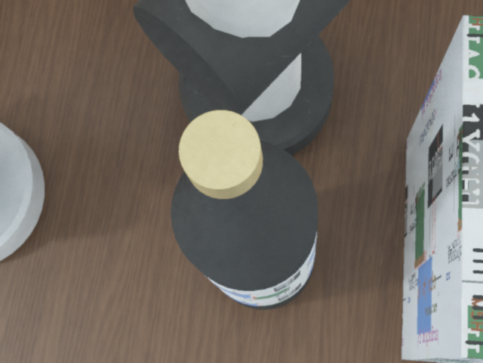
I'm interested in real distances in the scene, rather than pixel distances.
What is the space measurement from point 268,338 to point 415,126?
18.6cm

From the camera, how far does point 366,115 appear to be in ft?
1.934

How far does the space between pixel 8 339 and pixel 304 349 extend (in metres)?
0.222

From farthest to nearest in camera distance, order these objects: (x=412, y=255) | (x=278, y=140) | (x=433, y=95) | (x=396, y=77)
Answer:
(x=396, y=77), (x=278, y=140), (x=412, y=255), (x=433, y=95)

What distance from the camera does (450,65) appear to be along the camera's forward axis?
404 mm

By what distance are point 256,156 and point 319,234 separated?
303 millimetres

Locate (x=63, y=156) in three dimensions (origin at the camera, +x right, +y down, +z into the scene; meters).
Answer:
(-0.141, -0.020, 0.602)

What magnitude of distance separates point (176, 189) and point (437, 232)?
14.6 cm

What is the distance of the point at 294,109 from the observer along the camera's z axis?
1.833 feet

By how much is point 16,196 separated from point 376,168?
27.0 centimetres

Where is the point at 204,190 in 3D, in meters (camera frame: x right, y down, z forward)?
(-0.014, 0.003, 0.283)

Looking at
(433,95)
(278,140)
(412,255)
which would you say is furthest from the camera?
(278,140)

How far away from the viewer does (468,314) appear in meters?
0.340

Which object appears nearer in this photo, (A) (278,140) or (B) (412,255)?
(B) (412,255)

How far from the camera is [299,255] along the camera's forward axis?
14.96 inches

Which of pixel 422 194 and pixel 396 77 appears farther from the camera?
pixel 396 77

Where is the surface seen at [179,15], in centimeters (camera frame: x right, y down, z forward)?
(-3.3, -8.9, 40.8)

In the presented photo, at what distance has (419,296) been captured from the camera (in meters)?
0.474

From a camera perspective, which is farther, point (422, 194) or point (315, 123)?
point (315, 123)

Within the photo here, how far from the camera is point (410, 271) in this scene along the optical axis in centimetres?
51.9

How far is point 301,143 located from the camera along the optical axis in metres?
0.566

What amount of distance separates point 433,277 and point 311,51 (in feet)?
0.708

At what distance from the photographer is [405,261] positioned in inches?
21.69
